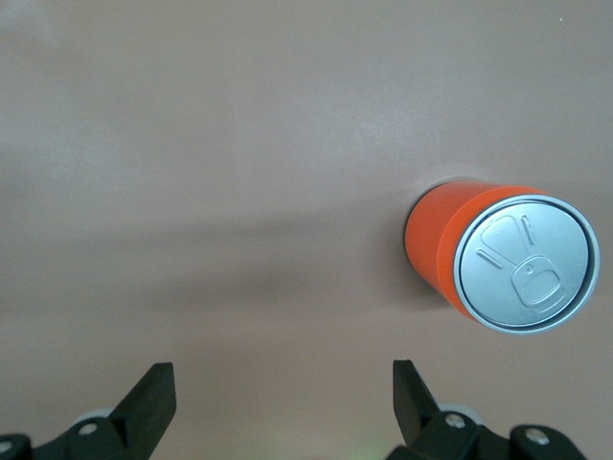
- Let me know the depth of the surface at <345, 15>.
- 22.0 in.
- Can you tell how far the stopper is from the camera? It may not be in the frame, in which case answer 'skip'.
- skip
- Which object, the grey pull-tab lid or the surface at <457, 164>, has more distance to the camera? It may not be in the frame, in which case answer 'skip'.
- The surface at <457, 164>.
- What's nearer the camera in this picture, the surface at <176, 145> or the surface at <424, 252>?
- The surface at <424, 252>.
